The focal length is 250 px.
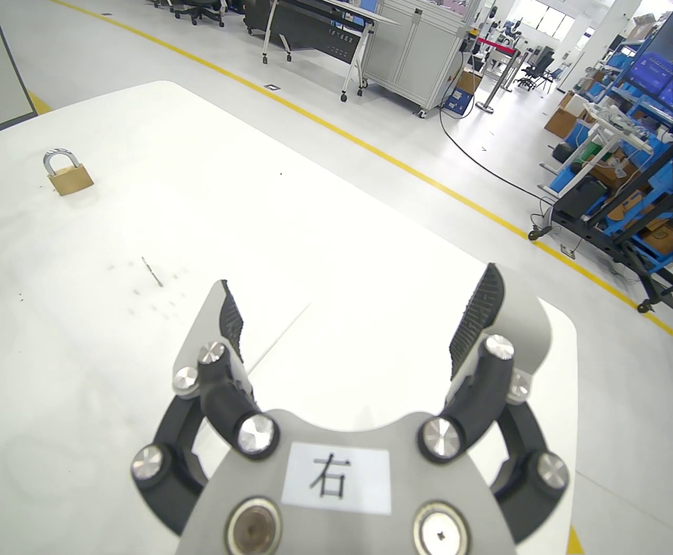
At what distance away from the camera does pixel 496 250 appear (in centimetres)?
163.9

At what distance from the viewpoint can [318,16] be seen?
2171 mm

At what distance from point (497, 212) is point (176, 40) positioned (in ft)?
11.88

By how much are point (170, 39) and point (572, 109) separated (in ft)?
19.01

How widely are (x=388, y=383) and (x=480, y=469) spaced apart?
0.12 metres

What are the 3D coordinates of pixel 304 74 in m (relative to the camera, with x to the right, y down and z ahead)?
(-0.406, -1.960, 2.615)

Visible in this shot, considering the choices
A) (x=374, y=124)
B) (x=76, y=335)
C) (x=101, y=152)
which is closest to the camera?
(x=76, y=335)

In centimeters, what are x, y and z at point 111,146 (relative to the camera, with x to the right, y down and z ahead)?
(-39.2, -19.1, 39.6)

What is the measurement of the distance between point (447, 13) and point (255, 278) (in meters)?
3.07

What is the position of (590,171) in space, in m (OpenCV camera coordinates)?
(2.235, -0.800, 2.173)

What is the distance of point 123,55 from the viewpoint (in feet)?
6.78

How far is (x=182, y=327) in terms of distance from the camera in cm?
26.2

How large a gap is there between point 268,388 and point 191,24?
14.518 feet

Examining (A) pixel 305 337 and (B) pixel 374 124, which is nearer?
(A) pixel 305 337

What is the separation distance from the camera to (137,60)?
2.06m

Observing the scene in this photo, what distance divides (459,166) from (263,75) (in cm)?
205.1

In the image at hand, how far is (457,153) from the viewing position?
7.794 feet

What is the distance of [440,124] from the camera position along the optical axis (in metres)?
2.71

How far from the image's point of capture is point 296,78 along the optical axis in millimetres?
2507

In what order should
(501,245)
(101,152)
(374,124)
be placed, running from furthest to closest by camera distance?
(374,124) > (501,245) > (101,152)

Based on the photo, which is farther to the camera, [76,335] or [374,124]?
[374,124]

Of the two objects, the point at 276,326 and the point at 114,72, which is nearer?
the point at 276,326

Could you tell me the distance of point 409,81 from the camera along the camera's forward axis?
254.5 centimetres
